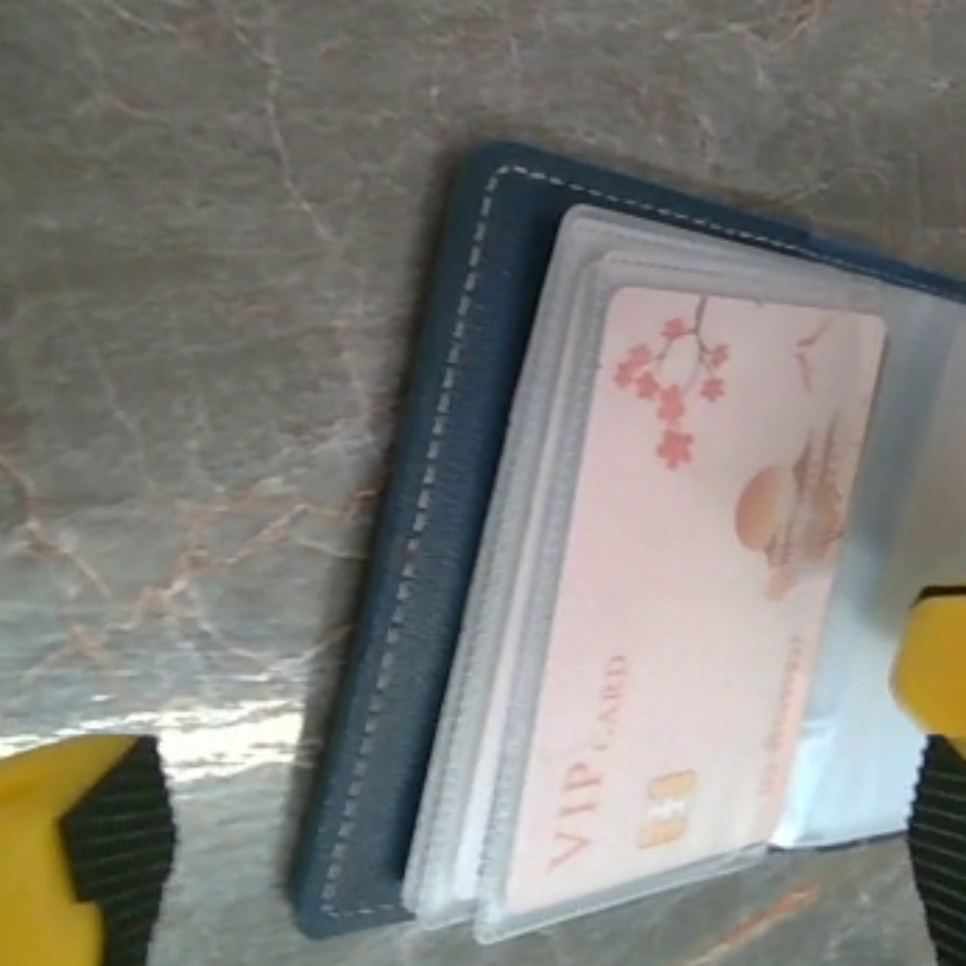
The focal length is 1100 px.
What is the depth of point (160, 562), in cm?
12.3
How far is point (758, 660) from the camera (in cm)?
16.5
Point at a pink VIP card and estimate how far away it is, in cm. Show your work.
Location: (727, 411)
Opposite edges: (642, 878), (749, 302)
Size in pixels = √((749 - 642)² + (878 - 302)²) = 586 px
Actual size ≈ 8.6 cm
Distance from the camera = focal length × actual size / size in pixels = 1100 × 8.6 / 586 = 16.1 cm
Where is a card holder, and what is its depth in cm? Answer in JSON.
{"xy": [517, 194], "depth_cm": 13.2}
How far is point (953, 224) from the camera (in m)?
0.183
